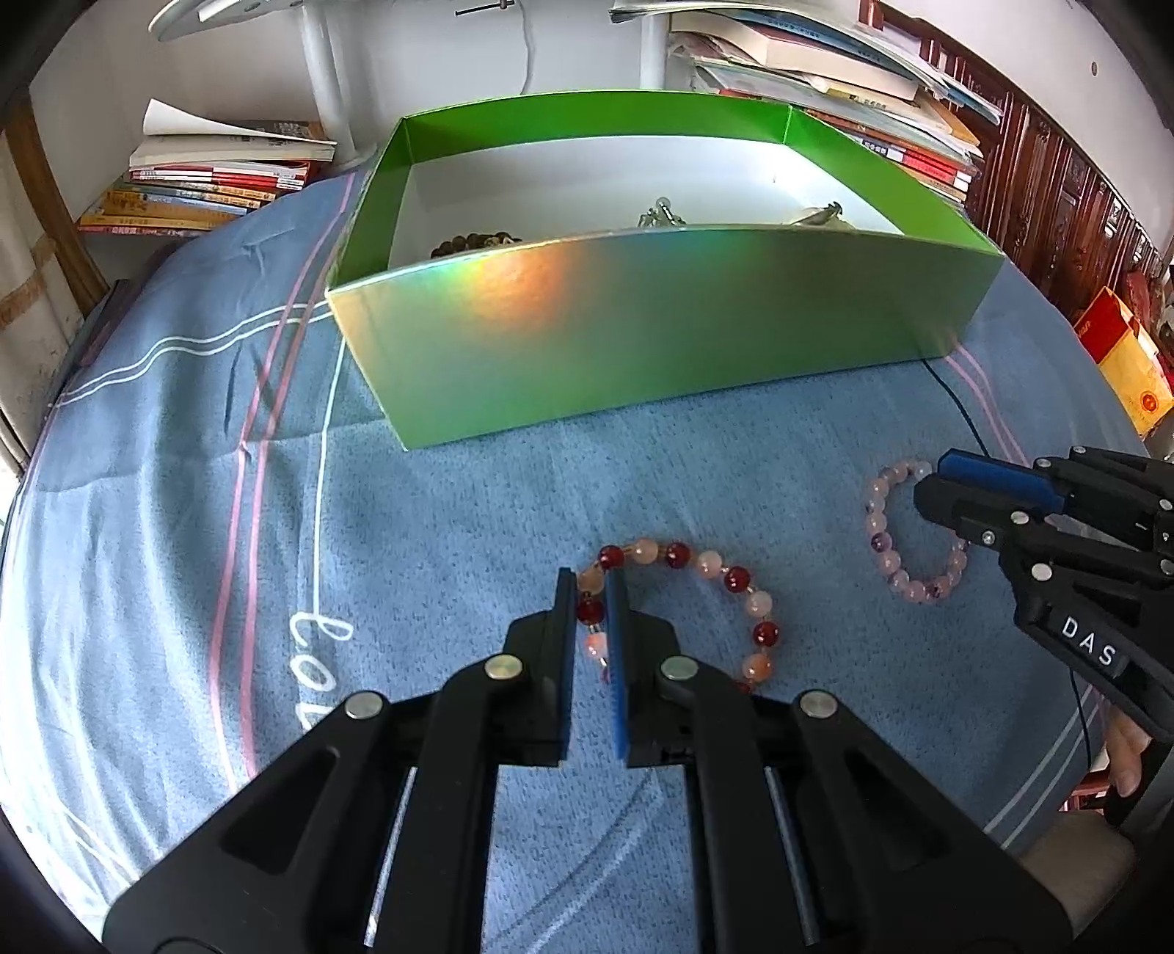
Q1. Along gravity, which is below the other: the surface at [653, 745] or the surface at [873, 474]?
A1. The surface at [873, 474].

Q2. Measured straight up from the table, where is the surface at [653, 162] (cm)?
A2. Around 1.8 centimeters.

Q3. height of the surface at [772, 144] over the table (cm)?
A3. Around 3.8 centimeters.

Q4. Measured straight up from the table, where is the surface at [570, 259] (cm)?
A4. Around 6.8 centimeters.

